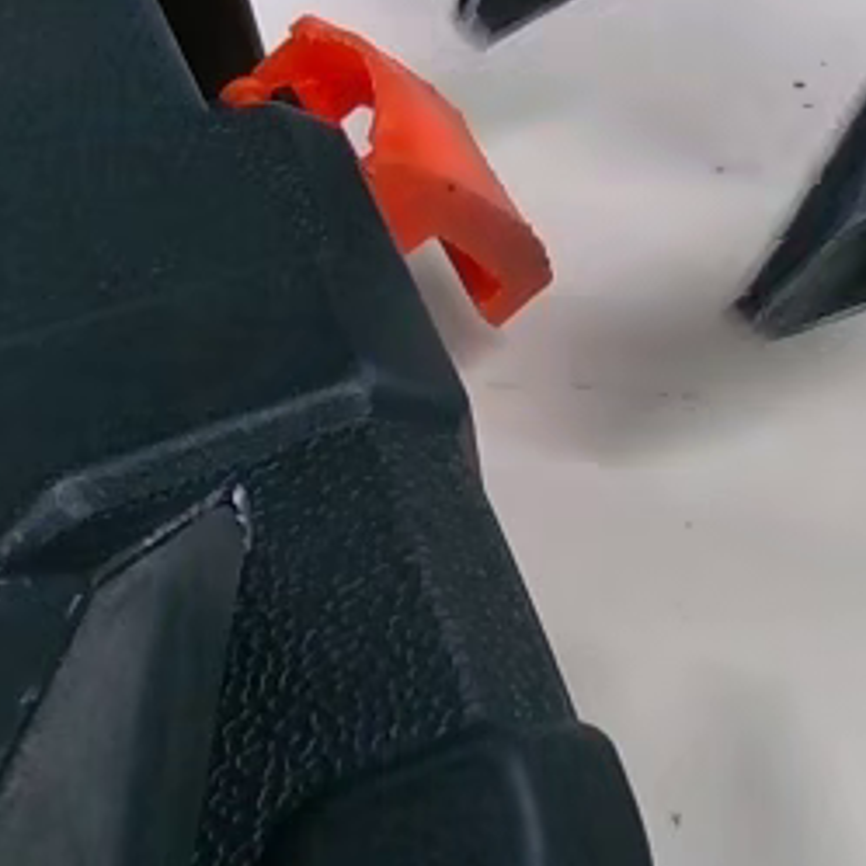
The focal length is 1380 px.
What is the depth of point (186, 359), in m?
0.113
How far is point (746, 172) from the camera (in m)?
0.217
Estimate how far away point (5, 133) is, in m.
0.126
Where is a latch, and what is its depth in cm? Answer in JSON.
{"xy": [405, 172], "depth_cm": 15.8}
